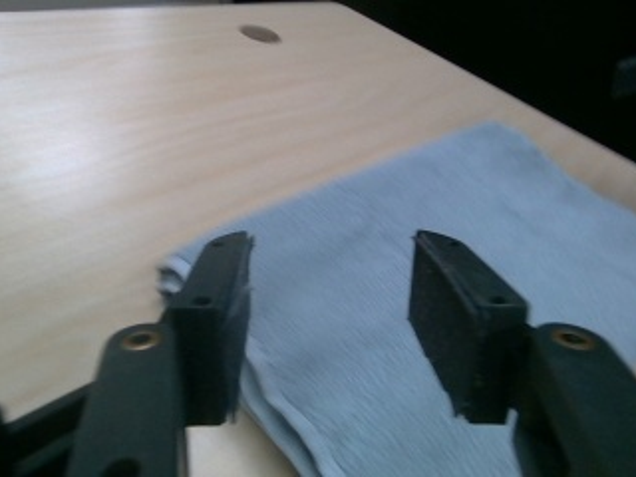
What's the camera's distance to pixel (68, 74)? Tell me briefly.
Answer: Measured from the camera, pixel (68, 74) is 331 mm away.
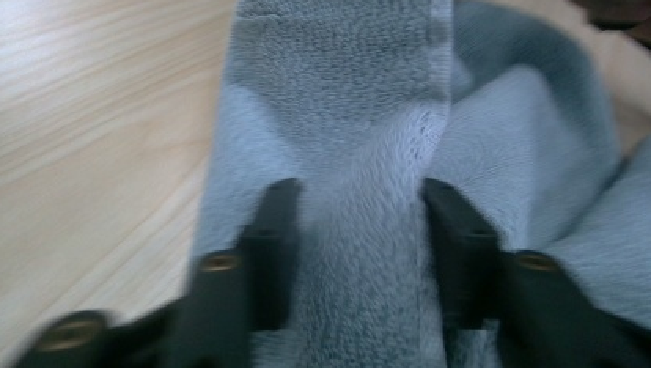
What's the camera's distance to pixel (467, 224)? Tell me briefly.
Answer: Measured from the camera, pixel (467, 224) is 76 mm away.
